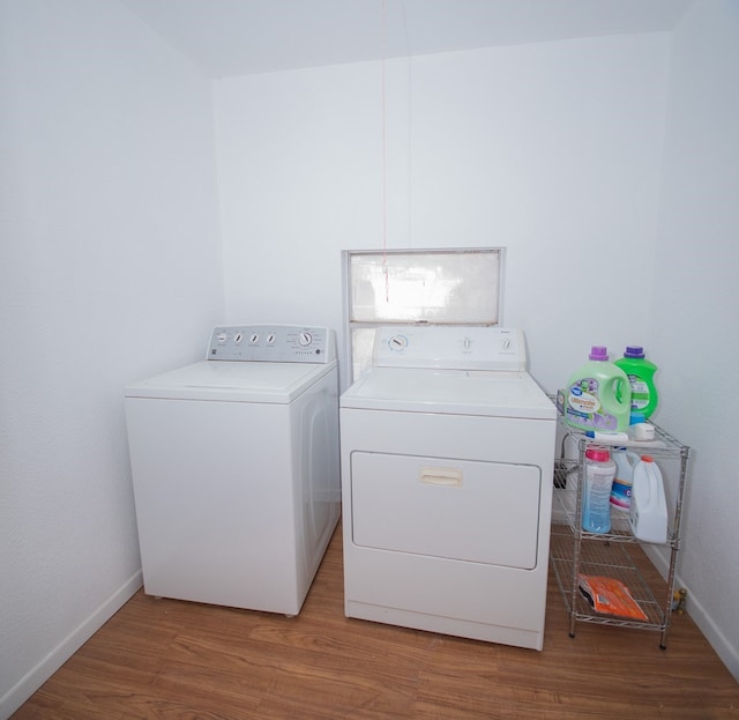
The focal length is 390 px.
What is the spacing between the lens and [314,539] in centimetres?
167

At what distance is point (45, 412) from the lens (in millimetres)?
1254

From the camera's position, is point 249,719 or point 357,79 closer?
point 249,719

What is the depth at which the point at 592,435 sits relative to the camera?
4.59ft

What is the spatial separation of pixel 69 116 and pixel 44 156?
195 mm

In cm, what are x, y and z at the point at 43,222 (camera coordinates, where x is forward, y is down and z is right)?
(123, -43, -103)

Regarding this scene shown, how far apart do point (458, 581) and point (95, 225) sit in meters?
1.81

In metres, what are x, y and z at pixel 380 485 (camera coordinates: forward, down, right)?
(1.36, 0.44, 0.04)

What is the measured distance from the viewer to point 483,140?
184 cm

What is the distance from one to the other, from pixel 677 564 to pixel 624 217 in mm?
1527

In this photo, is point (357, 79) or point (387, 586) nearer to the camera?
point (387, 586)

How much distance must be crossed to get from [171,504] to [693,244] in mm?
2263

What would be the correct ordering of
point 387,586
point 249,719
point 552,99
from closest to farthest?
point 249,719
point 387,586
point 552,99

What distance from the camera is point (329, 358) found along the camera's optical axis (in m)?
1.89

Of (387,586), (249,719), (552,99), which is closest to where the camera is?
(249,719)

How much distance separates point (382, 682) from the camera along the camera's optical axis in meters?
1.26

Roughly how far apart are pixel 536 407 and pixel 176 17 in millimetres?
2061

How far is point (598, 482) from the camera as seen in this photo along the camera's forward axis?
4.67 ft

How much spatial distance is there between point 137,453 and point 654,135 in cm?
254

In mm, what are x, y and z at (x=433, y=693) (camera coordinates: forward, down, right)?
(1218, 1045, 201)

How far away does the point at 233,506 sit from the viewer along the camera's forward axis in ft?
4.75

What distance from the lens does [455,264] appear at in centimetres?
204

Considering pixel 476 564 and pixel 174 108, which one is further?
pixel 174 108
